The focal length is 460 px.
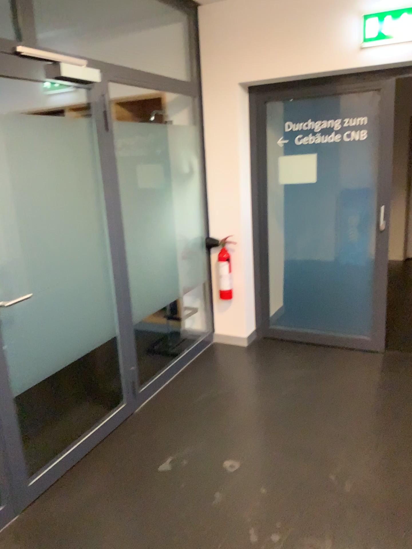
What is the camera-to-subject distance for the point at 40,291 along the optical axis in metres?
2.19

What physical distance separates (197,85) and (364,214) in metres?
1.58

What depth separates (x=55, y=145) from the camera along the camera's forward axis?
2219mm

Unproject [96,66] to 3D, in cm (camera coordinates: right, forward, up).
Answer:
(-57, 243, 106)

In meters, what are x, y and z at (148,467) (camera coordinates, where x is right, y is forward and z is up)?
(-0.29, 2.38, -1.02)

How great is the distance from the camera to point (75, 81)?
2.27m

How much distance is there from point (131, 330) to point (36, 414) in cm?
83

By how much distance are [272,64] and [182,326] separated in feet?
7.28

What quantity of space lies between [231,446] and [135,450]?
1.73 feet

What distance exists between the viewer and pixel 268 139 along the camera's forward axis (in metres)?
4.00

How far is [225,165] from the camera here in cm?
355

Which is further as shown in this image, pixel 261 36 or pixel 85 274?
pixel 261 36

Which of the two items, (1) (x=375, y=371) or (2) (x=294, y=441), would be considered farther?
(1) (x=375, y=371)

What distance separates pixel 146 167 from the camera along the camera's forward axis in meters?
2.92

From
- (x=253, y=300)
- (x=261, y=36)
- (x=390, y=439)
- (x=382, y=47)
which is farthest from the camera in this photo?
(x=253, y=300)

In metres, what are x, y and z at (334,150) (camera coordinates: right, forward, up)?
(0.95, 3.39, 0.87)

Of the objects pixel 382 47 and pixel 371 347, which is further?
pixel 371 347

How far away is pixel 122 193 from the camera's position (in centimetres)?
270

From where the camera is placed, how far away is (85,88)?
2.40 meters

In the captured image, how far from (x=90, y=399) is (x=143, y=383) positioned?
0.37 m

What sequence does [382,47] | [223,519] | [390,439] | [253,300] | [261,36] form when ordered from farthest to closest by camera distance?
[253,300] → [261,36] → [382,47] → [390,439] → [223,519]

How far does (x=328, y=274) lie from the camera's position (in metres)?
3.68

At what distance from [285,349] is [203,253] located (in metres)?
1.03
